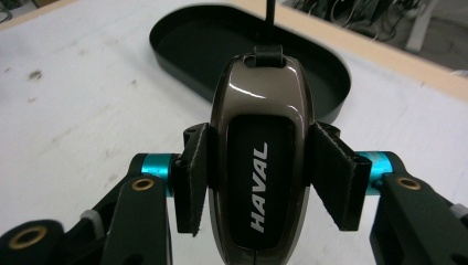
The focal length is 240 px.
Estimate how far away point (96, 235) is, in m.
0.07
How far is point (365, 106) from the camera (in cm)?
29.4
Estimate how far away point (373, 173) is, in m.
0.08
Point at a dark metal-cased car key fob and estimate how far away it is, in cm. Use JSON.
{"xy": [262, 115], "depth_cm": 8.9}
